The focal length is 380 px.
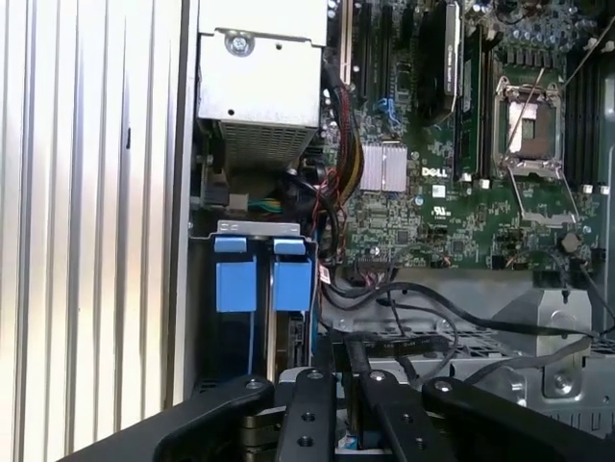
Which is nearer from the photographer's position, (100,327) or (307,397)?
(307,397)

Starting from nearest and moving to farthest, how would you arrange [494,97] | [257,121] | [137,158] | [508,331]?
[257,121], [508,331], [137,158], [494,97]

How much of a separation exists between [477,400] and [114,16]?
39.8cm

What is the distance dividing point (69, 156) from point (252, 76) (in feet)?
0.731

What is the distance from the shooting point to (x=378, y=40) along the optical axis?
0.355 m

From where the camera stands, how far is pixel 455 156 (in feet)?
1.197

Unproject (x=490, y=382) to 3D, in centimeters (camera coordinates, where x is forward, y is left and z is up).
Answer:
(25.7, -12.5, -9.9)

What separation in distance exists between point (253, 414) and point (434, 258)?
303 millimetres

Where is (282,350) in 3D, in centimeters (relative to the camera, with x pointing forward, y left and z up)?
(20.8, 1.3, -6.2)

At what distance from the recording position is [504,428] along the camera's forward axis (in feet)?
0.266

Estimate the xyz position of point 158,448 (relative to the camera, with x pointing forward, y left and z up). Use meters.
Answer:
(0.075, 0.030, -0.042)

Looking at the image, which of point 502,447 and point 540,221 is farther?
point 540,221

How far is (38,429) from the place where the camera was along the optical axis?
31.7cm

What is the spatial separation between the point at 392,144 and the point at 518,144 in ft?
0.445

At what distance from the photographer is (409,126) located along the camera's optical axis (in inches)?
14.16

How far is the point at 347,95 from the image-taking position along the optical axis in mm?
278

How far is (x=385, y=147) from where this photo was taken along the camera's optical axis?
349 mm

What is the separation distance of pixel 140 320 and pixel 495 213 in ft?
1.152

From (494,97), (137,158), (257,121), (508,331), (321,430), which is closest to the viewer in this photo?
(321,430)

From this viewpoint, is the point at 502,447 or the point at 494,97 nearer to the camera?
the point at 502,447

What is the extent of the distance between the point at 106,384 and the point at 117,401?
18mm

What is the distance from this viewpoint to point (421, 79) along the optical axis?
0.340 meters

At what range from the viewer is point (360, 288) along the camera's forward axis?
0.350 metres
